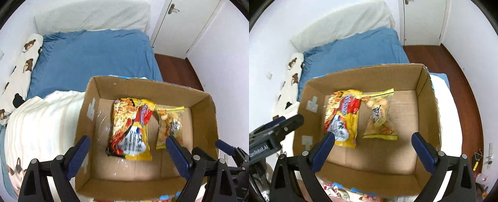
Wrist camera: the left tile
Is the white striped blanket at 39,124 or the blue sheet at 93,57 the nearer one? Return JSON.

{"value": "white striped blanket"}

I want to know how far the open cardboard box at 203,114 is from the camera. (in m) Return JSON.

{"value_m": 0.244}

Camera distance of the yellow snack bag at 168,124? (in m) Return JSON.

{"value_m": 0.250}

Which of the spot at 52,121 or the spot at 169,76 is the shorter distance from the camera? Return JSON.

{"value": "spot at 52,121"}

